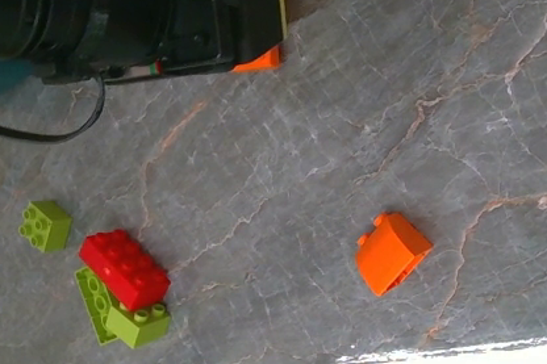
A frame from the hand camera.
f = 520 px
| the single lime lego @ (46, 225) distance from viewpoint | 41.4 cm |
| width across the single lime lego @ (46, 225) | 4.3 cm |
